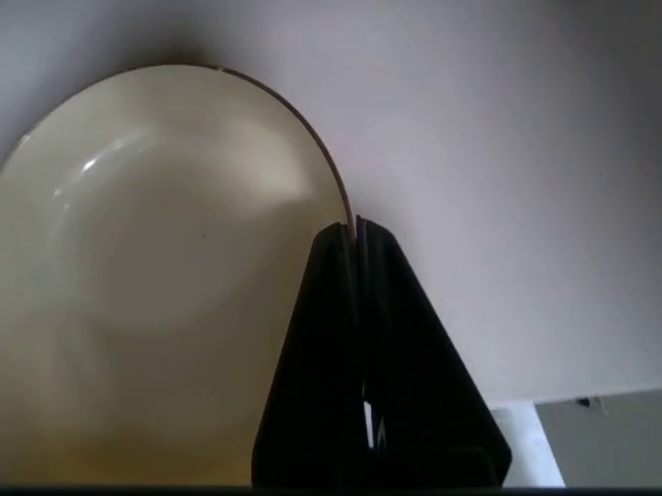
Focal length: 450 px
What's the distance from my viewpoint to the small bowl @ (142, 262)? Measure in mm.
The small bowl @ (142, 262) sits about 175 mm away.

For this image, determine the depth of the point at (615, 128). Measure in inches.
About 6.8 in from the camera.

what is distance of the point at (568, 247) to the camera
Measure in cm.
About 17.2 cm.

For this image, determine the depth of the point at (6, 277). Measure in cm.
Roughly 16.8 cm.

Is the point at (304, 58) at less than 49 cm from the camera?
yes

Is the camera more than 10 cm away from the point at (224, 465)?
yes

